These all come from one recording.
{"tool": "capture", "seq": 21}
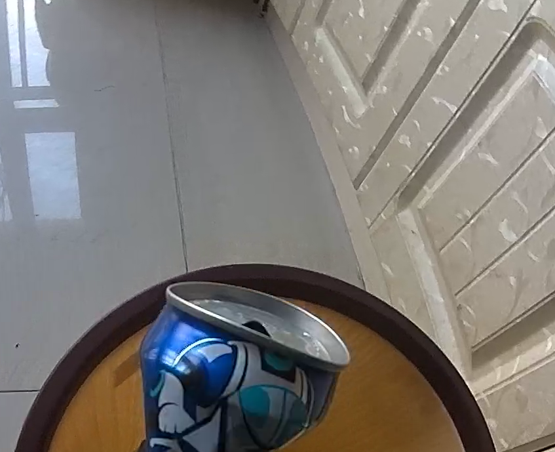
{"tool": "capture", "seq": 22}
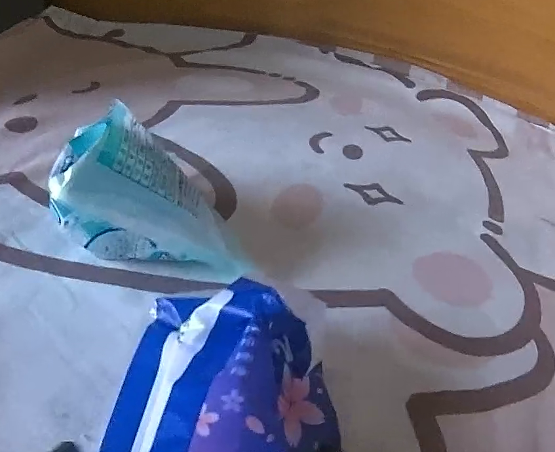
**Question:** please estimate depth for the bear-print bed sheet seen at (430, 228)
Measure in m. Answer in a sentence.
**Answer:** The photo places the bear-print bed sheet seen at (430, 228) at a depth of 0.283 m.

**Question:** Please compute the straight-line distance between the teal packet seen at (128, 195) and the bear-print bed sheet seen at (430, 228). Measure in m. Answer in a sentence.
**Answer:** The real-world distance between the teal packet seen at (128, 195) and the bear-print bed sheet seen at (430, 228) is approximately 0.178 m.

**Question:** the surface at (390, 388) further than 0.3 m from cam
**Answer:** no

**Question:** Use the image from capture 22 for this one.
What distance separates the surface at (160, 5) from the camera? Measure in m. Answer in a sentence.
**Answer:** The photo places the surface at (160, 5) at a depth of 0.509 m.

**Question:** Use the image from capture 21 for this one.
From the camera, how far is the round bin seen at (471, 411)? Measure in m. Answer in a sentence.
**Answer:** The photo places the round bin seen at (471, 411) at a depth of 0.241 m.

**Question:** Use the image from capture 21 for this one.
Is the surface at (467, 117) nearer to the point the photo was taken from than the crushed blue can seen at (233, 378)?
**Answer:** no

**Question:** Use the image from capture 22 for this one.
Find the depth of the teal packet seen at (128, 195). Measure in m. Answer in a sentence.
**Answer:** Looking through the camera, the teal packet seen at (128, 195) is about 0.185 m away.

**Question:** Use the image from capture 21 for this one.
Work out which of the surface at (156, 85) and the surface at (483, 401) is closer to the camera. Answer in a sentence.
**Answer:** Out of the surface at (156, 85) and the surface at (483, 401), closest to the camera is the surface at (483, 401).

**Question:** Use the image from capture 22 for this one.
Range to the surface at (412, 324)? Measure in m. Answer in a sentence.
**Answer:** The depth at the surface at (412, 324) is 0.216 m.

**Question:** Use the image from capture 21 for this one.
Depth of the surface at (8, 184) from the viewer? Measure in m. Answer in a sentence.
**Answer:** The surface at (8, 184) lies at roughly 0.537 m from the camera.

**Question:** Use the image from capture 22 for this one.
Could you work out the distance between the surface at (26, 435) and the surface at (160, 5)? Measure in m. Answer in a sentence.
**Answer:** The segment joining the surface at (26, 435) and the surface at (160, 5) has a length of 0.495 m.

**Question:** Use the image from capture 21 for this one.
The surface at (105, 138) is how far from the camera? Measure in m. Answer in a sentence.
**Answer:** From the look of it, the surface at (105, 138) is 0.627 m from the camera.

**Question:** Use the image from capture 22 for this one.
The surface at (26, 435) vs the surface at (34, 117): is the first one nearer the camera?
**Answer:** yes

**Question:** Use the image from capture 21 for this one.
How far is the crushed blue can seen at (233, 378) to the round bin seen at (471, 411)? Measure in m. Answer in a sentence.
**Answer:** The straight-line distance between the crushed blue can seen at (233, 378) and the round bin seen at (471, 411) is 0.200 m.

